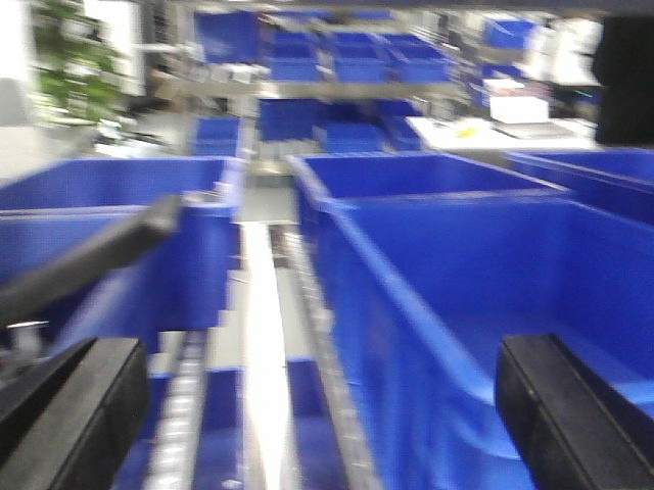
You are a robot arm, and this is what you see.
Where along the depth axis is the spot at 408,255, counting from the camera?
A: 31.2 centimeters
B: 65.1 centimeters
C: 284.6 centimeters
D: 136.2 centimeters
B
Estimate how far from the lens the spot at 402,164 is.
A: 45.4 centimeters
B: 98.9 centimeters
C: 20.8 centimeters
B
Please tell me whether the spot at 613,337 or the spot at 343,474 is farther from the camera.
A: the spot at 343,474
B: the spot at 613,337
B
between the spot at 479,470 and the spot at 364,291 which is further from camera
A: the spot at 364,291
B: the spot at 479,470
A
